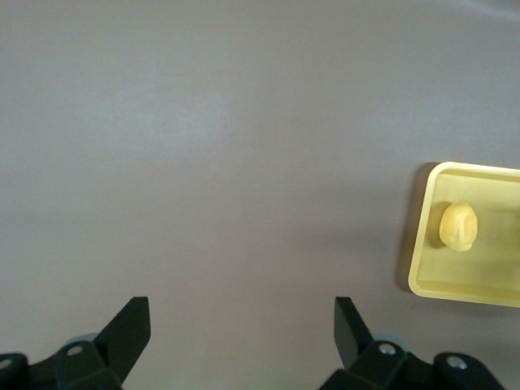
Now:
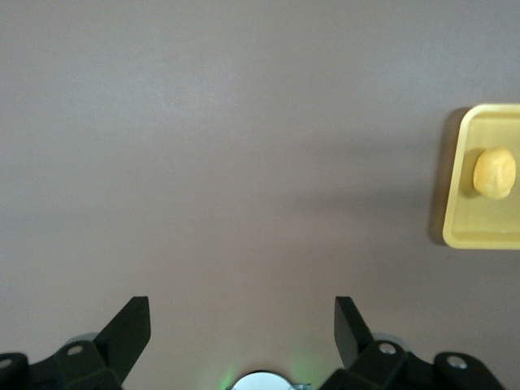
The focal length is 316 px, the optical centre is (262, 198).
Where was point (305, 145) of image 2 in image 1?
[283, 182]
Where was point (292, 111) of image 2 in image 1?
[273, 150]
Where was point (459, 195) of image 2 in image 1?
[425, 245]
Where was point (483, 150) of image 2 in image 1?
[449, 204]
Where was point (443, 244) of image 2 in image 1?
[408, 291]
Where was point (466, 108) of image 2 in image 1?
[434, 163]
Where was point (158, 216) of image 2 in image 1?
[134, 236]
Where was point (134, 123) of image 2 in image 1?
[122, 145]
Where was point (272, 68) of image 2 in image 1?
[258, 108]
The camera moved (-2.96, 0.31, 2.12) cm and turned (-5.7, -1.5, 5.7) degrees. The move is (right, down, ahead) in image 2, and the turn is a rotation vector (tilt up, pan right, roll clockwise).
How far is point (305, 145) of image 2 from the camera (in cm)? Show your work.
Match in image 1: (283, 182)
Lens distortion: small
Without the rotation = (283, 182) rotated by (5.7, 1.5, -5.7) degrees = (288, 148)
Parallax in x = 288 - 305 = -17 px
Pixels from centre = 288 - 262 = 26 px
Depth = (focal length * move right - pixels from centre * move ahead) / parallax = (316 * (-2.96) - 26 * 2.12) / (-17) = (-935.36 - 55.12) / (-17) = -990.48 / (-17) = 58.3 cm
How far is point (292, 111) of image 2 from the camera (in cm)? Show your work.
Match in image 1: (273, 150)
Lens distortion: small
Without the rotation = (273, 150) rotated by (5.7, 1.5, -5.7) degrees = (275, 116)
Parallax in x = 275 - 292 = -17 px
Pixels from centre = 275 - 262 = 13 px
Depth = (focal length * move right - pixels from centre * move ahead) / parallax = (316 * (-2.96) - 13 * 2.12) / (-17) = (-935.36 - 27.56) / (-17) = -962.92 / (-17) = 56.6 cm
